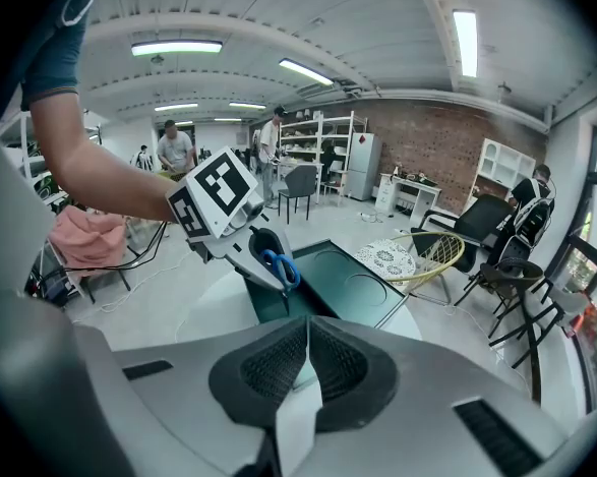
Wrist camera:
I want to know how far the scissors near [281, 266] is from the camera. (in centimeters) 21.8cm
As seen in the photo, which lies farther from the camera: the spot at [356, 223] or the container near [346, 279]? the spot at [356, 223]
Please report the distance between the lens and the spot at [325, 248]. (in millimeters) 411mm
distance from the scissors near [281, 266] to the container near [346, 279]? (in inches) 6.6in
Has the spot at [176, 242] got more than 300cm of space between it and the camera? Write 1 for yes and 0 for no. 0
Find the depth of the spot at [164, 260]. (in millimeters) 1634mm
